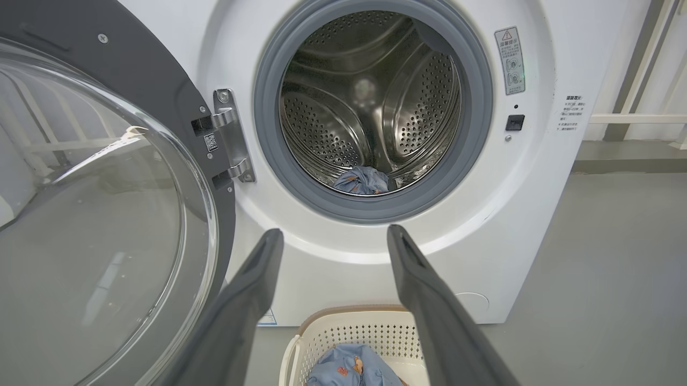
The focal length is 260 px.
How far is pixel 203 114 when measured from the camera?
29.4 cm

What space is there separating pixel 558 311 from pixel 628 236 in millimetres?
431

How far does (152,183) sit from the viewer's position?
0.251 m

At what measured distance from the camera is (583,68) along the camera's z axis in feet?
0.947

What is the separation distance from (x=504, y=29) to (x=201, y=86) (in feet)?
1.185

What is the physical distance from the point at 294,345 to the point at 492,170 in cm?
39.6

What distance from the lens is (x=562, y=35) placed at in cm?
27.4

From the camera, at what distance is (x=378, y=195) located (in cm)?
44.5

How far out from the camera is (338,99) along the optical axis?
2.132 feet

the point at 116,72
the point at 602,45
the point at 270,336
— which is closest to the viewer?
the point at 116,72

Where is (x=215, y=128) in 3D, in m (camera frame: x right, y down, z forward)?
(-0.154, -0.069, 0.320)

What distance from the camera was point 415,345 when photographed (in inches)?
19.12

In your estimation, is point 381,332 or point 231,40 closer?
point 231,40

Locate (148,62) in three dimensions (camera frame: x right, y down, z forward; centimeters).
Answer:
(-17.5, -11.1, 23.2)

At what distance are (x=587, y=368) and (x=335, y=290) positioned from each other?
485 mm

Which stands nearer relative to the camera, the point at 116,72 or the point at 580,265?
the point at 116,72

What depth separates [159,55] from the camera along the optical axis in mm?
241

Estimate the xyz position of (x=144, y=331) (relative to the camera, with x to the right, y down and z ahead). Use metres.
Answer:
(-0.184, 0.137, 0.237)

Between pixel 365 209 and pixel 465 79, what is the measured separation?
8.98 inches

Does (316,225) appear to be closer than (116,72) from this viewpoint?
No

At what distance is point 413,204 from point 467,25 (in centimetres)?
24.1

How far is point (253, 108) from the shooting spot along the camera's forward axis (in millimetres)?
343

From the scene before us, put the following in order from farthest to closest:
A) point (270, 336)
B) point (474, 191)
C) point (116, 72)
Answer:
point (270, 336) > point (474, 191) > point (116, 72)
